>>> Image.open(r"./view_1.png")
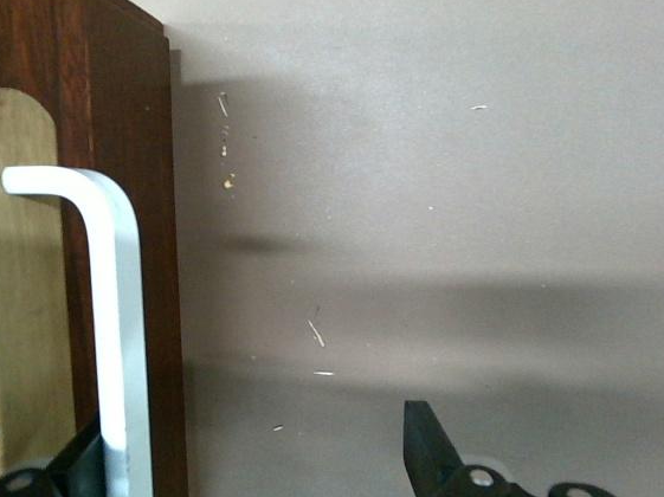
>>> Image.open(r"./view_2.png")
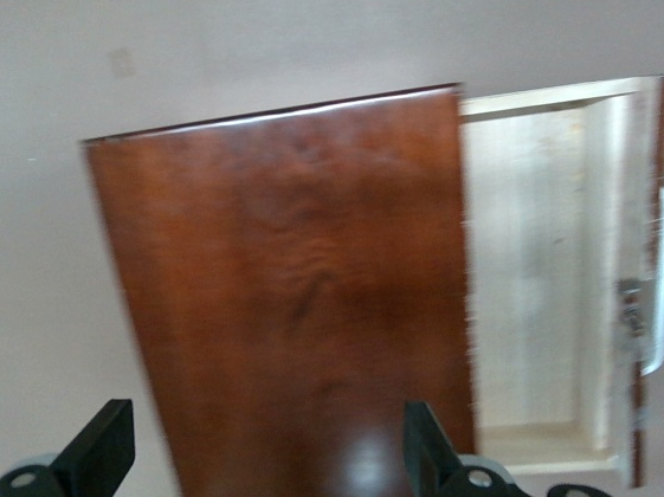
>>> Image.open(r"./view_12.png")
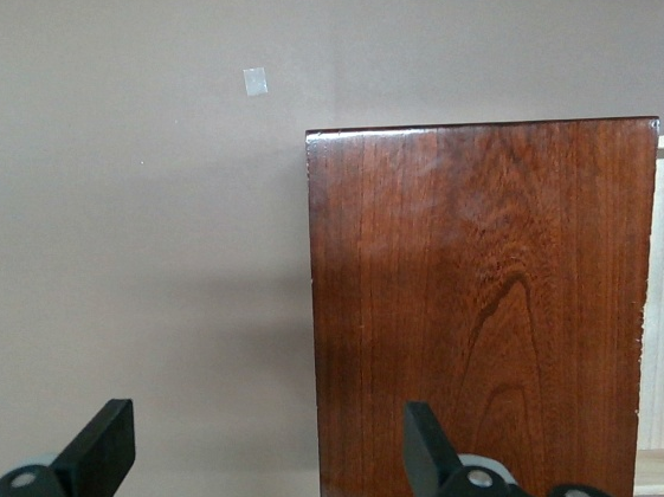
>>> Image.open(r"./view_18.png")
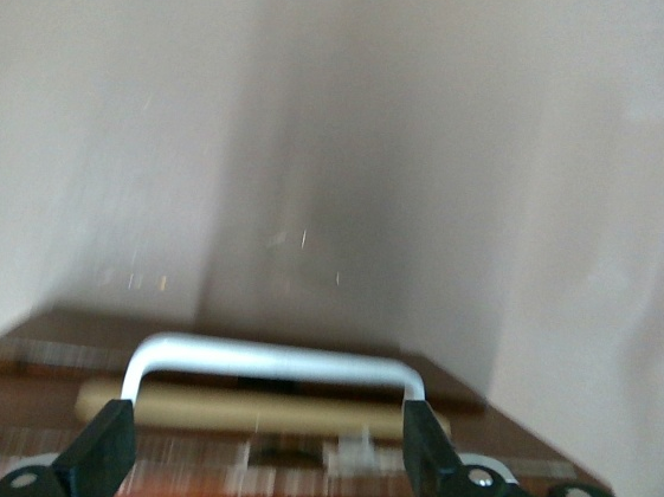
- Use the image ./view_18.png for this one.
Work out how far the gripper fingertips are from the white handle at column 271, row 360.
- I'd put it at 7.9 centimetres.
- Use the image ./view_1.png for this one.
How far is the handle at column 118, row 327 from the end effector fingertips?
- It's 6.9 centimetres.
